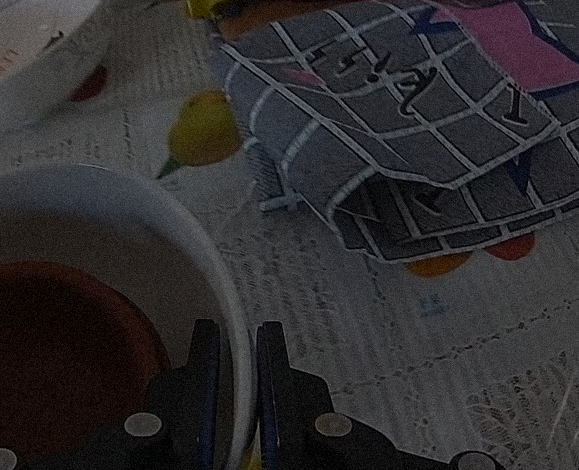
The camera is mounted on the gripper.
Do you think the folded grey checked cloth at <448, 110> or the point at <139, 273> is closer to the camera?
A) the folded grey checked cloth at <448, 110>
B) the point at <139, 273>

B

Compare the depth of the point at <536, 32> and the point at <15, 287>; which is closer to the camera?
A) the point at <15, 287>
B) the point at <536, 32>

A

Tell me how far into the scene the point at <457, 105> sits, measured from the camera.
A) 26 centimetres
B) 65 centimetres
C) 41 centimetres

A

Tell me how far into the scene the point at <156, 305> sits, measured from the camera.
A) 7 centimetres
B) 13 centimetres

B

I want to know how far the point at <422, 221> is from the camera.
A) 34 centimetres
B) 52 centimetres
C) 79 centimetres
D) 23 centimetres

D

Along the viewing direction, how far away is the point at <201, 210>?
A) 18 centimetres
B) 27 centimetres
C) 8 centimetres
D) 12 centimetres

B

